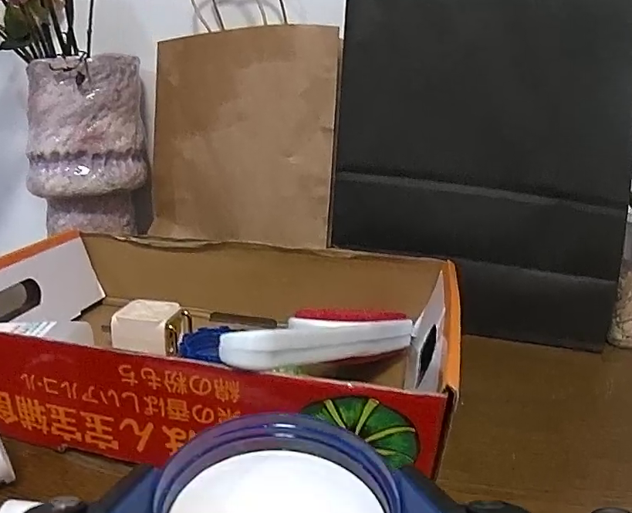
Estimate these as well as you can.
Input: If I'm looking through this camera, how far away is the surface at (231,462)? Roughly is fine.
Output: 146 millimeters
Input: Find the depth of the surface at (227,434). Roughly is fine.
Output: 148 millimeters
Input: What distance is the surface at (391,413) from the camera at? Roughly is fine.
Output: 222 millimeters
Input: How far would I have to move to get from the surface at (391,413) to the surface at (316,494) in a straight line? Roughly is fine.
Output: 87 millimeters
